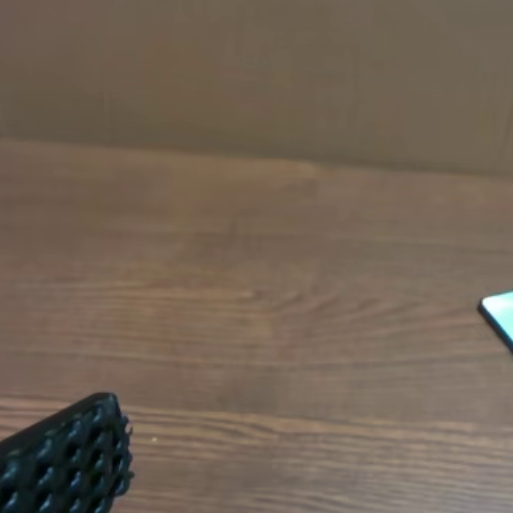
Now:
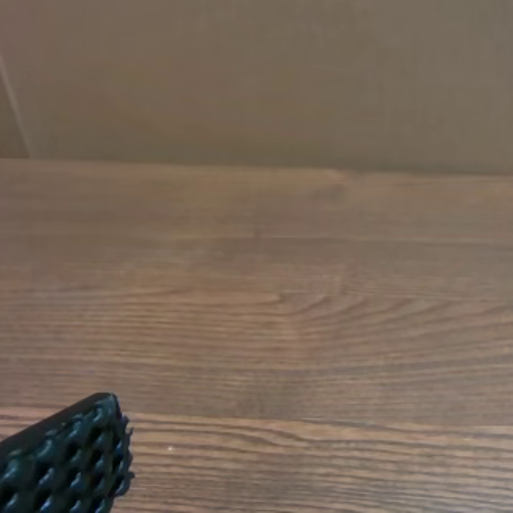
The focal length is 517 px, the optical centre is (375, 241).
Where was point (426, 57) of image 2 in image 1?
[401, 59]
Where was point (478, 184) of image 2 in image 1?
[446, 183]
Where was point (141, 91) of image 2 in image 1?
[118, 75]
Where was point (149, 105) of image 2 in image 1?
[125, 90]
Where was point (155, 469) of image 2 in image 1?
[140, 458]
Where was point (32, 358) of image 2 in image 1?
[19, 350]
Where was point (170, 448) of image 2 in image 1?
[154, 439]
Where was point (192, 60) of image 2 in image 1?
[170, 49]
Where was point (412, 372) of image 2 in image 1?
[375, 371]
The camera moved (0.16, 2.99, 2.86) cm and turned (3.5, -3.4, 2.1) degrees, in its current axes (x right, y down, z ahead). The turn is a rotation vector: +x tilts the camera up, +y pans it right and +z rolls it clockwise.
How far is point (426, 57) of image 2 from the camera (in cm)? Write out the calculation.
Same point in image 1: (401, 59)
Lens distortion: small
With the camera's turn undone = (401, 59) rotated by (-3.5, 3.4, -2.1) degrees = (425, 92)
Shift in y = 92 - 57 = 35 px
Pixels from centre = 92 - 241 = -149 px
Depth = (focal length × move down - pixels from centre × move ahead) / shift = (517 × 2.99 - (-149) × 2.86) / 35 = (1545.83 - (-426.14)) / 35 = 1971.97 / 35 = 56.3 cm
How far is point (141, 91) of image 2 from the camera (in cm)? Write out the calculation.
Same point in image 1: (118, 75)
Lens distortion: small
With the camera's turn undone = (118, 75) rotated by (-3.5, 3.4, -2.1) degrees = (154, 122)
Shift in y = 122 - 91 = 31 px
Pixels from centre = 122 - 241 = -119 px
Depth = (focal length × move down - pixels from centre × move ahead) / shift = (517 × 2.99 - (-119) × 2.86) / 31 = (1545.83 - (-340.34)) / 31 = 1886.17 / 31 = 60.8 cm
